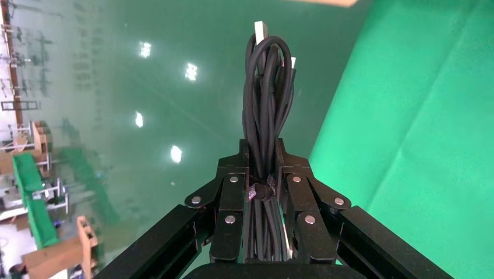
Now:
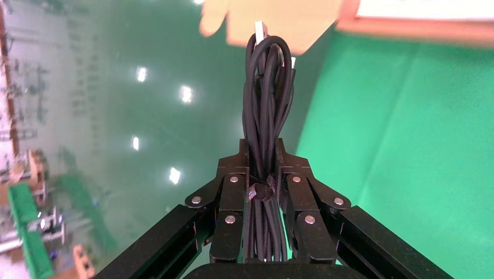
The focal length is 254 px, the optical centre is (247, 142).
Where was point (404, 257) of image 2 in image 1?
on the gripper
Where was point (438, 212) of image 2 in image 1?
[478, 169]
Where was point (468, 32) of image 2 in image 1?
out of view
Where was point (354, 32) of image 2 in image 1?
out of view
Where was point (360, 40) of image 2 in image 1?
out of view
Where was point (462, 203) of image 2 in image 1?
out of view
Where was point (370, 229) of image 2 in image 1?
on the gripper
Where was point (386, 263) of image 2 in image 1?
on the gripper
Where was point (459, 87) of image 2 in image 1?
out of view
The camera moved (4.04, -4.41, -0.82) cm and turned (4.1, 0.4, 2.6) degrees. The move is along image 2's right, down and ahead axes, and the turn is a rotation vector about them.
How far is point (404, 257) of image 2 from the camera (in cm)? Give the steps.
Same point in image 1: it moves with the camera, so can't triangulate
Depth by eye ≈ 8.0 cm
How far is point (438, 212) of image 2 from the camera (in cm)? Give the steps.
Same point in image 1: (478, 169)
Lens distortion: small
Corrected for the turn = (478, 169) rotated by (-4.1, -0.4, -2.6) degrees = (478, 177)
Parallax in x = 478 - 438 = 40 px
Pixels from centre = 478 - 247 = 231 px
Depth = (focal length * move right - pixels from centre * move ahead) / parallax = (254 * 4.04 - 231 * (-0.82)) / 40 = (1026.16 - (-189.42)) / 40 = 1215.58 / 40 = 30.4 cm
